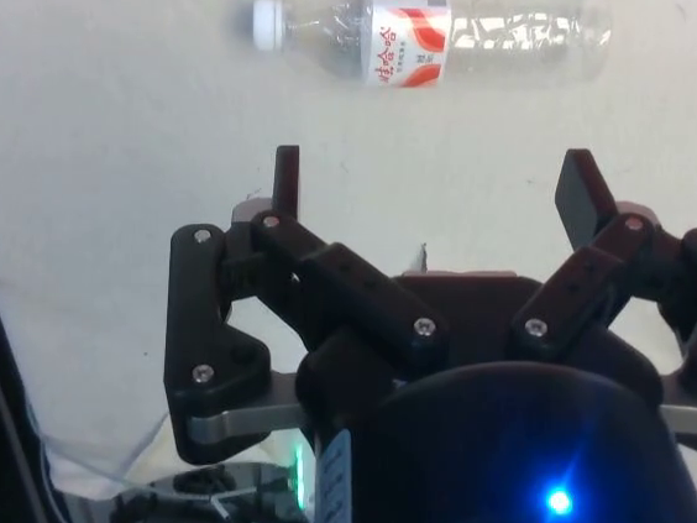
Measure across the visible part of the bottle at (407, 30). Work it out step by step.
Real size ~ 22.5 cm
Edges: (253, 30), (609, 30)
Apparent size = 609 - 253 = 356 px
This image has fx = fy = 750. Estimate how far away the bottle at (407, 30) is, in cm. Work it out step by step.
Distance = focal length * real size / apparent size = 750 * 22.5 / 356 = 47.4 cm
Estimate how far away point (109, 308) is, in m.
0.681
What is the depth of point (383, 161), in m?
0.592
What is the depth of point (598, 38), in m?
0.485
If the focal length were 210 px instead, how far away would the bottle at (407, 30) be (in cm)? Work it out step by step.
Distance = focal length * real size / apparent size = 210 * 22.5 / 356 = 13.3 cm
